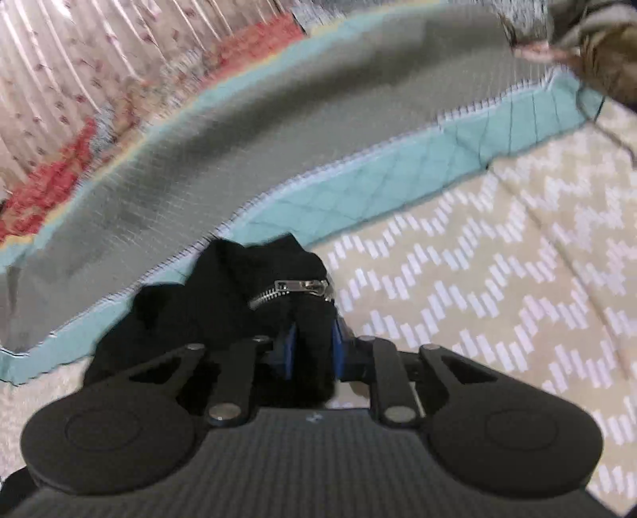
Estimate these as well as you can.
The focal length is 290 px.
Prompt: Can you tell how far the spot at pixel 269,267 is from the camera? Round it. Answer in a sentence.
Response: Seen from the camera, the spot at pixel 269,267 lies at a depth of 17 cm.

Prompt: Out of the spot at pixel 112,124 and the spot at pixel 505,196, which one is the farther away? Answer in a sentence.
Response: Between the spot at pixel 112,124 and the spot at pixel 505,196, the greater distance from the camera belongs to the spot at pixel 112,124.

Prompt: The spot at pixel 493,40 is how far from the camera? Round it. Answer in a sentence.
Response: The spot at pixel 493,40 lies at roughly 32 cm from the camera.

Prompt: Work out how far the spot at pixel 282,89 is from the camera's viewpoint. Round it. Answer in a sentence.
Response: The spot at pixel 282,89 appears at a camera distance of 38 cm.

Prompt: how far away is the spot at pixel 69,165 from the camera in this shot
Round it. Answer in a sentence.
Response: The estimated depth of the spot at pixel 69,165 from the camera is 71 cm.

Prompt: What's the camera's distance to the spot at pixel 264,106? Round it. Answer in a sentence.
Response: The distance from the camera to the spot at pixel 264,106 is 39 cm.

